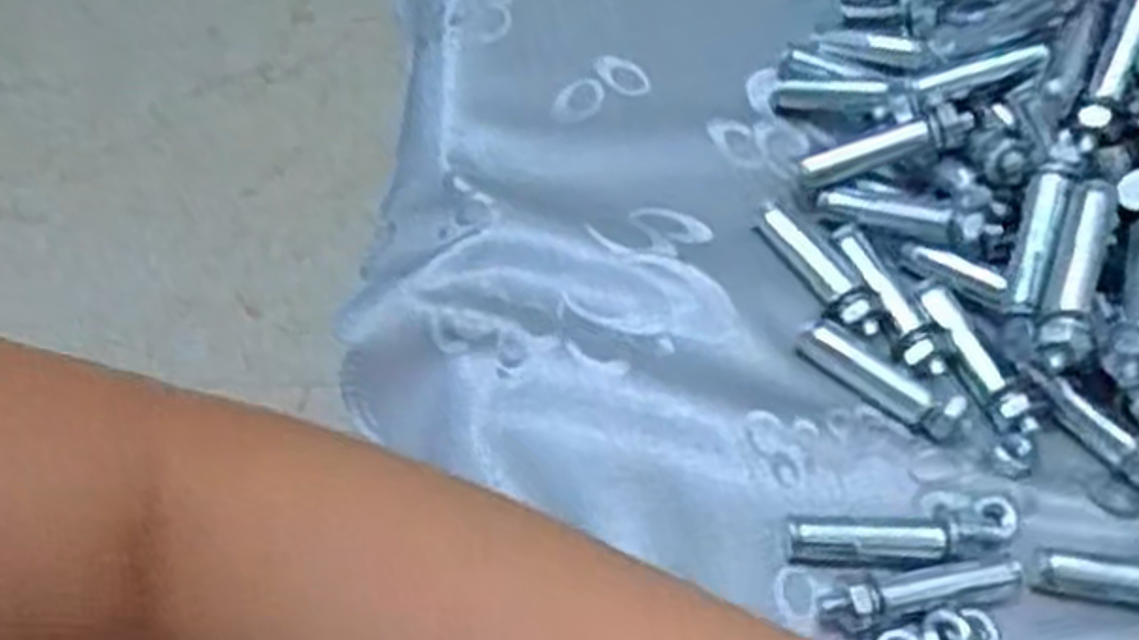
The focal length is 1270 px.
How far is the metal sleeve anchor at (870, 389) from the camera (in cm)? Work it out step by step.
Edge pixels: (800, 335), (961, 431)
Real span ≈ 5.5 cm
Span in the image = sqrt((961 - 800)^2 + (431 - 335)^2) = 187 px
Depth = focal length * real span / span in the image = 1270 * 5.5 / 187 = 37.4 cm
